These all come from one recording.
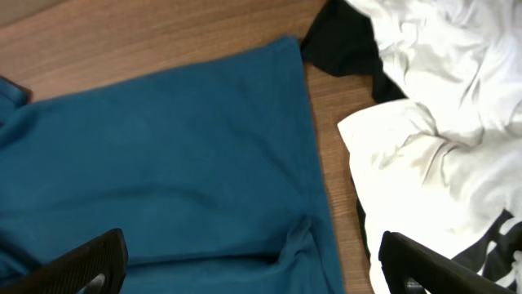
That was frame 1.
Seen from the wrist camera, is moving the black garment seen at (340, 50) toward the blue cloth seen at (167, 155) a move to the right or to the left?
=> left
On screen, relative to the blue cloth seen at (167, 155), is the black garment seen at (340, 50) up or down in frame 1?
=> up
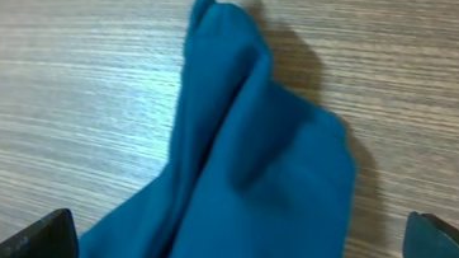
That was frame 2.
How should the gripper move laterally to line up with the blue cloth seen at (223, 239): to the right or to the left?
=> left
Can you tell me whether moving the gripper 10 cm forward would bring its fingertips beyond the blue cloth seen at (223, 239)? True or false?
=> true
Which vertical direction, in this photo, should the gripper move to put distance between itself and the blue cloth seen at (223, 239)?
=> up
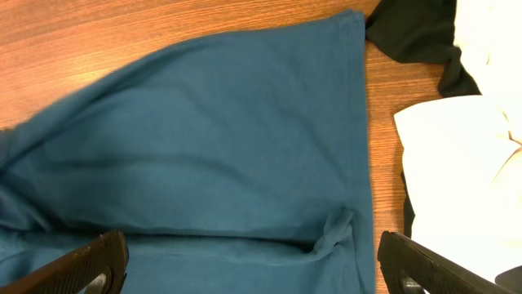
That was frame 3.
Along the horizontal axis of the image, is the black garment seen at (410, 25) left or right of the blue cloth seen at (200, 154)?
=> right
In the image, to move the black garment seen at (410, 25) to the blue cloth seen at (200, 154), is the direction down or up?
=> down
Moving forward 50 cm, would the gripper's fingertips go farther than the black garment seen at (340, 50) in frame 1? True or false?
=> true
